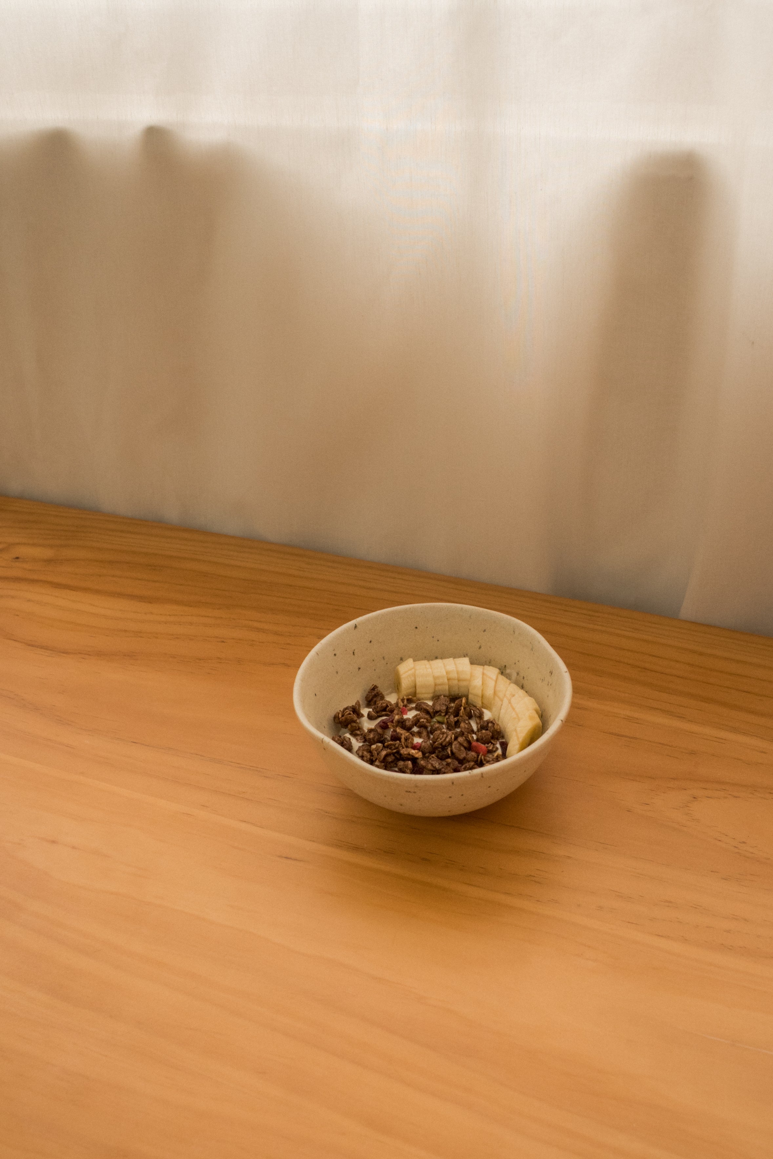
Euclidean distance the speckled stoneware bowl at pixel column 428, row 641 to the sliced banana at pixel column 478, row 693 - 48 millimeters
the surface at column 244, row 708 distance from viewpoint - 661 millimeters
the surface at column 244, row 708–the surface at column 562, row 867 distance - 209 millimeters
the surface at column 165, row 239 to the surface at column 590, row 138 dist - 292 millimeters
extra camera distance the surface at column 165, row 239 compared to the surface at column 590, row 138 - 135 millimeters
